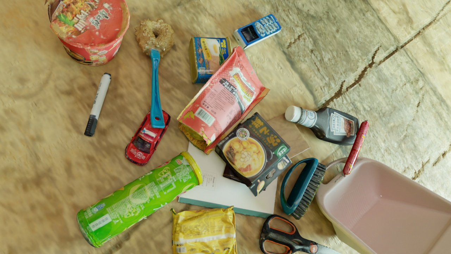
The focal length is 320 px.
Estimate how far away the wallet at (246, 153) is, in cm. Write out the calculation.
Endpoints: (228, 139), (261, 171)
True size ~ 9.6 cm
Size in pixels = sqrt((261 - 228)**2 + (171 - 139)**2) = 46 px
Depth = focal length * true size / size in pixels = 320 * 9.6 / 46 = 66.8 cm
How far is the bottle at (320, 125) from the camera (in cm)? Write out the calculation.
Endpoints: (285, 111), (356, 133)
True size ~ 17.5 cm
Size in pixels = sqrt((356 - 285)**2 + (133 - 111)**2) = 74 px
Depth = focal length * true size / size in pixels = 320 * 17.5 / 74 = 75.7 cm
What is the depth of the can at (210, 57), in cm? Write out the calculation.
Endpoints: (204, 37), (204, 83)
True size ~ 10.1 cm
Size in pixels = 83 - 37 = 46 px
Depth = focal length * true size / size in pixels = 320 * 10.1 / 46 = 70.3 cm
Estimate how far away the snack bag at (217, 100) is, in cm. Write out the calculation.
Endpoints: (253, 68), (187, 138)
True size ~ 19.6 cm
Size in pixels = sqrt((253 - 187)**2 + (138 - 68)**2) = 96 px
Depth = focal length * true size / size in pixels = 320 * 19.6 / 96 = 65.3 cm
